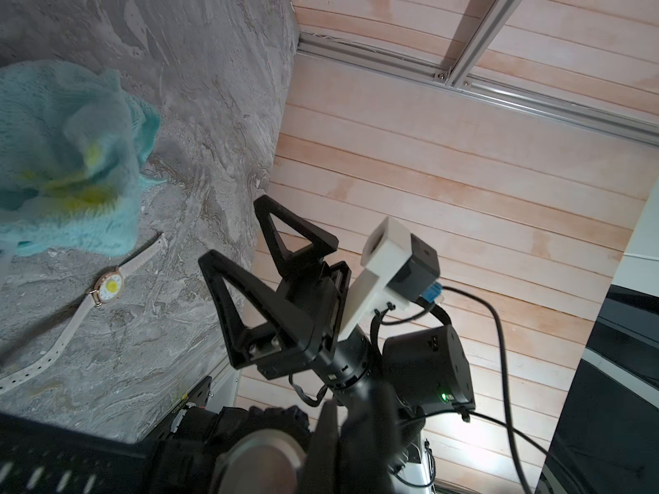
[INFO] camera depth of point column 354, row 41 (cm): 63.9
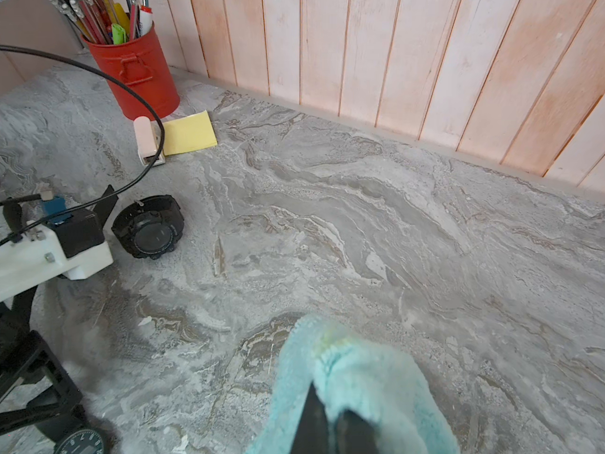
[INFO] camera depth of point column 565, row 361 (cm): 29.5
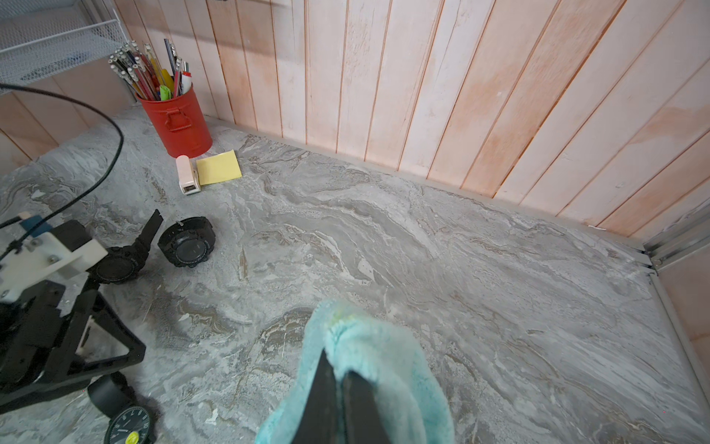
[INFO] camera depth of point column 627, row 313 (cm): 35.7
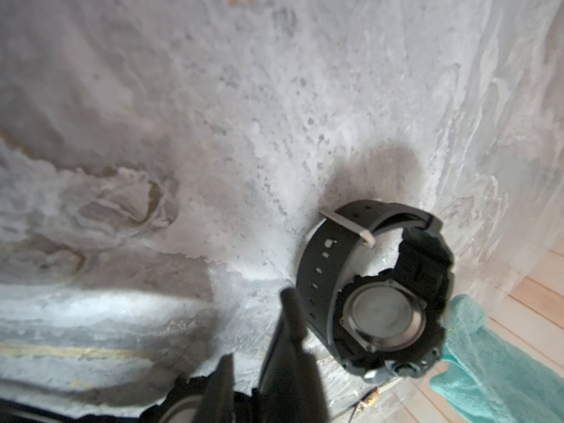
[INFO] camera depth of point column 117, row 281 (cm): 7.2
